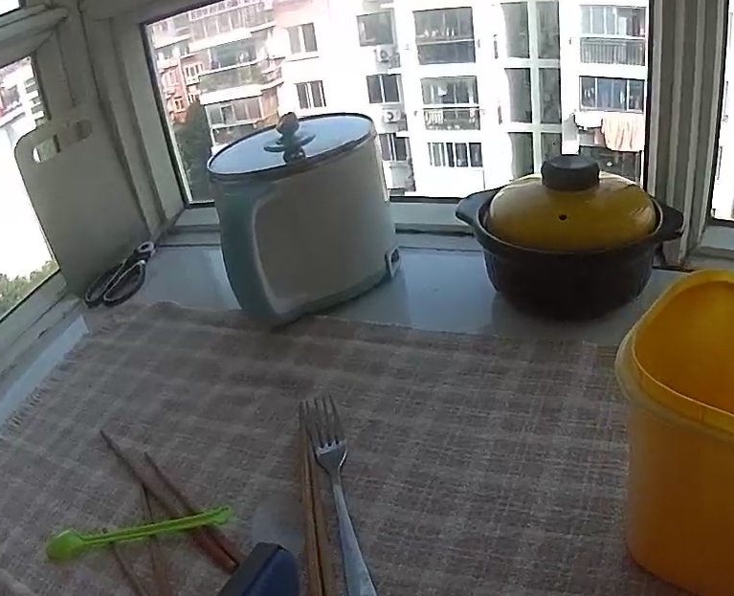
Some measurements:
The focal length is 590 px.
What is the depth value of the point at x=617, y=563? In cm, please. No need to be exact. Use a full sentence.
In this image, the depth of the point at x=617, y=563 is roughly 28 cm.
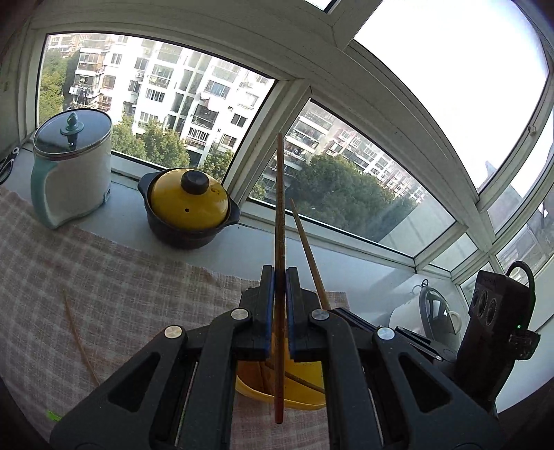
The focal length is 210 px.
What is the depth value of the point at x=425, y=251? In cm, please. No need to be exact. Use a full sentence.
In this image, the depth of the point at x=425, y=251 is roughly 83 cm.
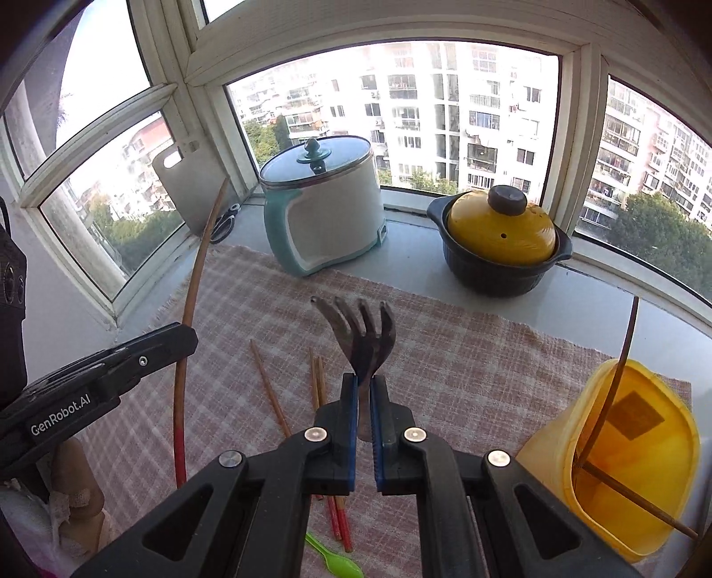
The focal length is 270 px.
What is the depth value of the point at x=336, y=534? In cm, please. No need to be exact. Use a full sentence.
In this image, the depth of the point at x=336, y=534 is roughly 19 cm.
